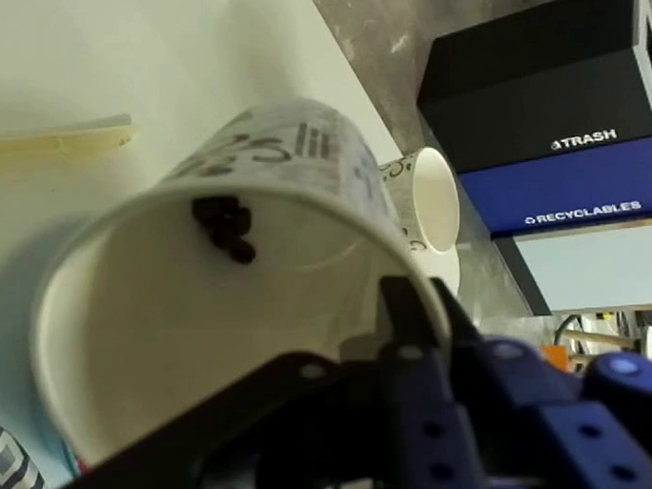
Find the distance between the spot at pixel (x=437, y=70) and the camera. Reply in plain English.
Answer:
In camera coordinates, the spot at pixel (x=437, y=70) has a depth of 267 cm.
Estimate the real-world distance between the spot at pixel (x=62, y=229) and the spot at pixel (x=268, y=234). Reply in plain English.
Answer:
The distance from the spot at pixel (x=62, y=229) to the spot at pixel (x=268, y=234) is 21 cm.
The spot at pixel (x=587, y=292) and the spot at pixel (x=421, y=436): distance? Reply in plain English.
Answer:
The spot at pixel (x=587, y=292) and the spot at pixel (x=421, y=436) sit about 354 cm from each other.
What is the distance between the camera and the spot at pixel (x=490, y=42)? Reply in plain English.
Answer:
The spot at pixel (x=490, y=42) appears at a camera distance of 260 cm.
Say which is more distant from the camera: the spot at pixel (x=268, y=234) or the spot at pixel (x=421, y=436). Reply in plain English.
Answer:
Looking at the spot at pixel (x=268, y=234) and the spot at pixel (x=421, y=436), the one further back is the spot at pixel (x=268, y=234).
